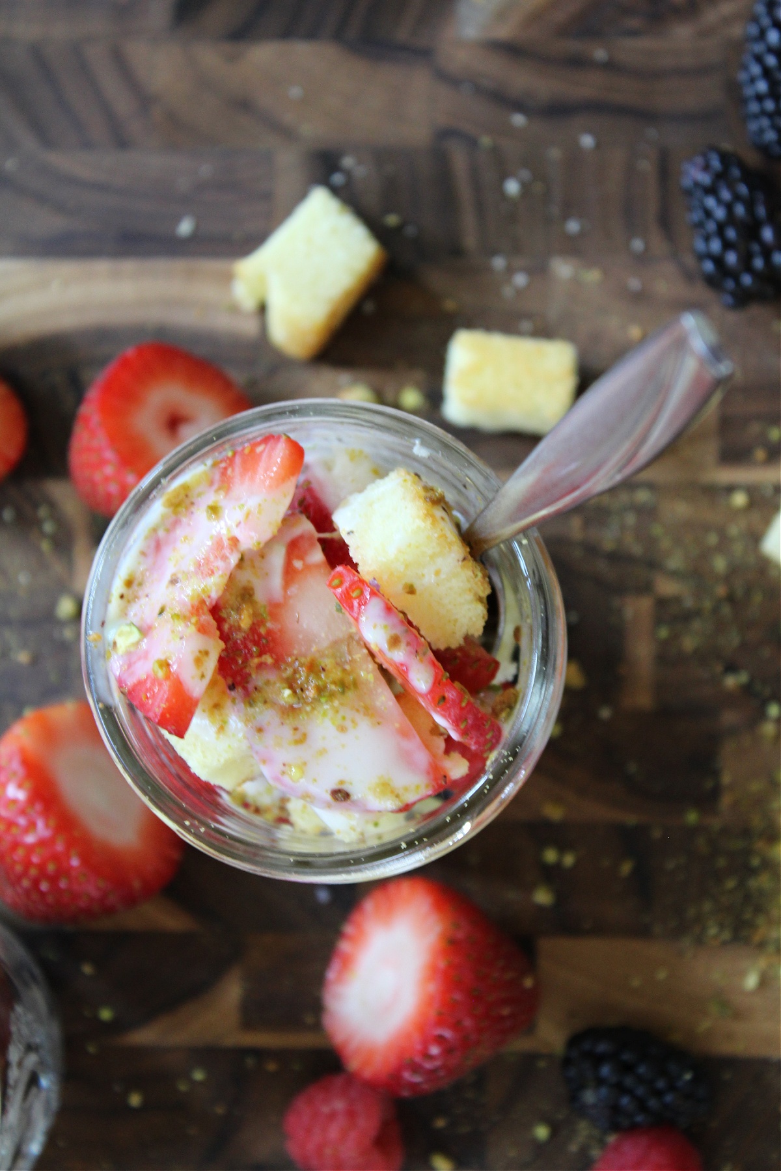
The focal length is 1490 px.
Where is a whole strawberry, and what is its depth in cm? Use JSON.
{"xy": [422, 987], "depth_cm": 28.2}
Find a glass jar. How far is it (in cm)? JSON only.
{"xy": [511, 617], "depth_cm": 25.2}
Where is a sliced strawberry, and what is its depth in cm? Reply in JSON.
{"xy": [194, 574], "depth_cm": 23.0}
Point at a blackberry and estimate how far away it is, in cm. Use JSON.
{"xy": [632, 1080], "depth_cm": 28.5}
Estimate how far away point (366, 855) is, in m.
0.248
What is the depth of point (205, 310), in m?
0.303
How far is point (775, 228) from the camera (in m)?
0.293
